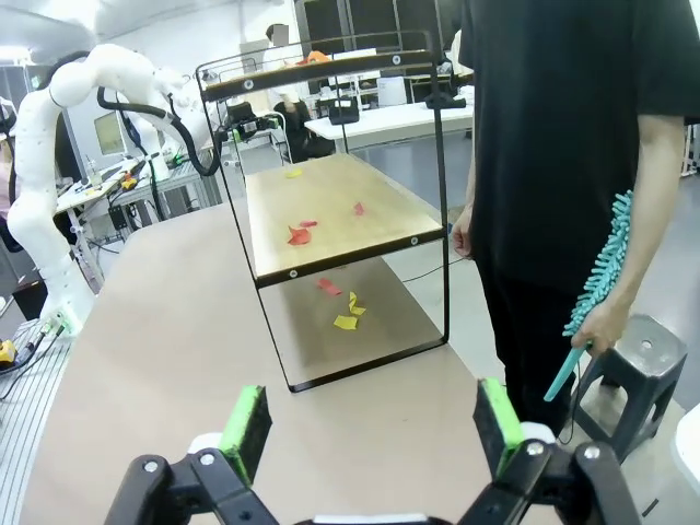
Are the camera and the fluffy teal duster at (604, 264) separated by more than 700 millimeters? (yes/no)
No
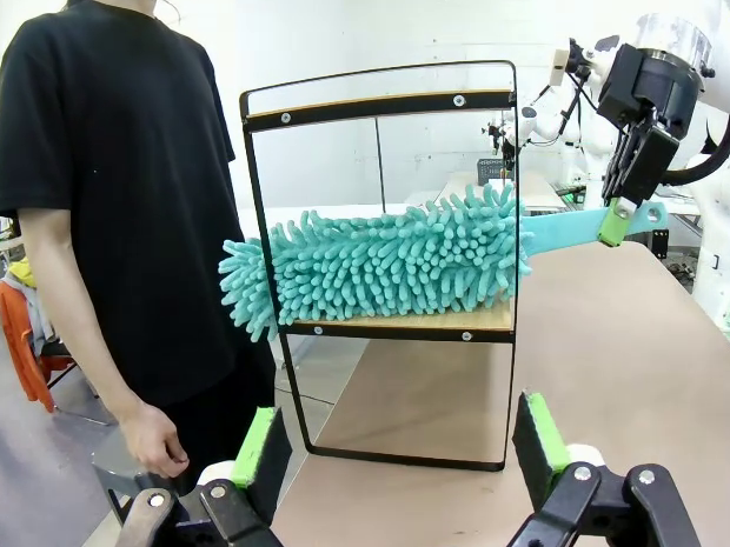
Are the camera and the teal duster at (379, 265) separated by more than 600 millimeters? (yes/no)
No
